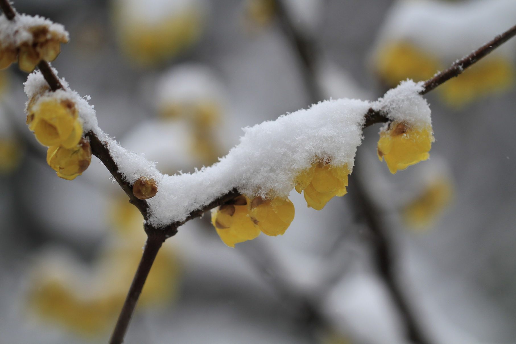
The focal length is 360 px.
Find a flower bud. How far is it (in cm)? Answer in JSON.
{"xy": [404, 145], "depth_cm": 12.0}
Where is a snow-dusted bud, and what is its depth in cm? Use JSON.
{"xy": [55, 122], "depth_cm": 9.9}
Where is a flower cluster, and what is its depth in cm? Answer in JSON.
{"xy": [277, 208], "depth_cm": 12.0}
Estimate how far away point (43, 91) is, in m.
0.103
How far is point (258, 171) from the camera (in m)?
0.123
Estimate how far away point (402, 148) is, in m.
0.121
